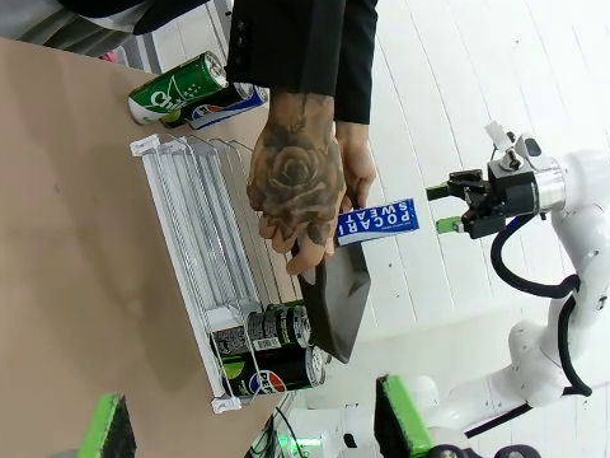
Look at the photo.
Seen from the camera, the point at x=151, y=76 lies at a depth of 0.6 meters.
The point at x=436, y=339 is at a depth of 1.8 meters.
Depth-wise, the point at x=467, y=150 exceeds the point at x=276, y=261 by 0.6 meters.
Of the point at x=27, y=391 and the point at x=413, y=129, the one in front from the camera's view is the point at x=27, y=391.
The depth of the point at x=596, y=78 is 1.4 meters.
